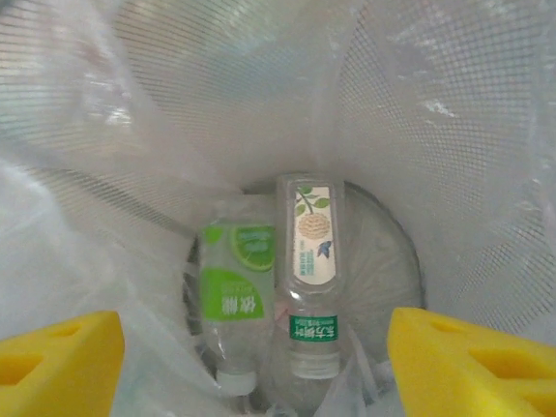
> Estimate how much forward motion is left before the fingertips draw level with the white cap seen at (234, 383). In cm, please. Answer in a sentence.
Depth-wise, along the approach, the white cap seen at (234, 383) lies in front of the fingers by 12.9 cm.
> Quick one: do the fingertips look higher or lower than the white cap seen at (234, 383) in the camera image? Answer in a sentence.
In the camera image, the fingertips appear higher than the white cap seen at (234, 383).
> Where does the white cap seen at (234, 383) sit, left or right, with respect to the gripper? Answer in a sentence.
To bring the tool in line with the white cap seen at (234, 383), nudge it left.
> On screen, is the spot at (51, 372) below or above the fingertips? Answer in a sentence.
The spot at (51, 372) appears below the fingertips in the photo.
